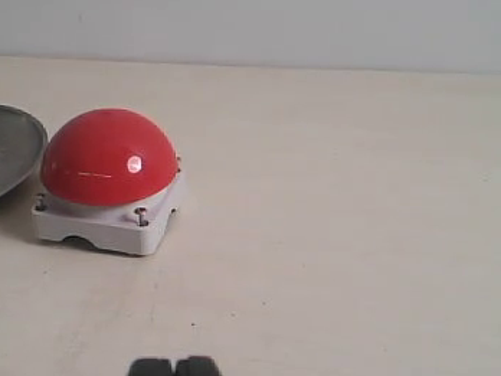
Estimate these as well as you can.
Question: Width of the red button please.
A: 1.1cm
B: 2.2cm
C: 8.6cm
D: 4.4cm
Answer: C

